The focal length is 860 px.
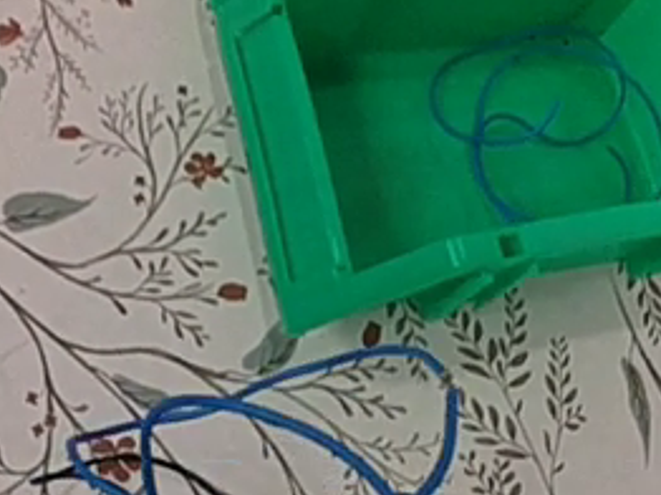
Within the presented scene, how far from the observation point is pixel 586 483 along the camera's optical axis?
0.968 feet

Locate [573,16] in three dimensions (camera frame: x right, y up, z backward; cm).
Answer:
(9.8, 9.7, -33.8)

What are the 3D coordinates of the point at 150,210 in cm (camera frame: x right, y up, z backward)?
(-6.3, 1.4, -29.9)

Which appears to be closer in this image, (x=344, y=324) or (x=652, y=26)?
(x=344, y=324)

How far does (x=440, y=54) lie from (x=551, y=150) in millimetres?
59

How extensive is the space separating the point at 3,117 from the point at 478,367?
0.642ft

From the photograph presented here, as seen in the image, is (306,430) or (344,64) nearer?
(306,430)

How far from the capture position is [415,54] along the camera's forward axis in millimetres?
338

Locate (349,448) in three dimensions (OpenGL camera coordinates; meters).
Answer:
(0.006, -0.067, -0.283)

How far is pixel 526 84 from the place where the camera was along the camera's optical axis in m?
0.345

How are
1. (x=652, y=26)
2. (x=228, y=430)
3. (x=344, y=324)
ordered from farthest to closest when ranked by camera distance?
(x=652, y=26) → (x=344, y=324) → (x=228, y=430)

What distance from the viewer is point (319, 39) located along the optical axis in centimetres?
31.2

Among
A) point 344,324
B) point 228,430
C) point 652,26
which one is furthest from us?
point 652,26

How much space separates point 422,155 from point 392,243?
3.9cm

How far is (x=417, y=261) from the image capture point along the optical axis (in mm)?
236

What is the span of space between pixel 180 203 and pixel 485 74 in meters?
0.133

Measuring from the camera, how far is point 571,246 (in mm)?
237

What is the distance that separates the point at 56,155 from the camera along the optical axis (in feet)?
0.983

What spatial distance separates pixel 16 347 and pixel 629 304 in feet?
0.749

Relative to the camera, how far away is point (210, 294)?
0.961ft

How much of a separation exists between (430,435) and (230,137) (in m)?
0.129

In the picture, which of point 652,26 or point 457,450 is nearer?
point 457,450

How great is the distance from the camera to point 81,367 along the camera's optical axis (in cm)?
27.6
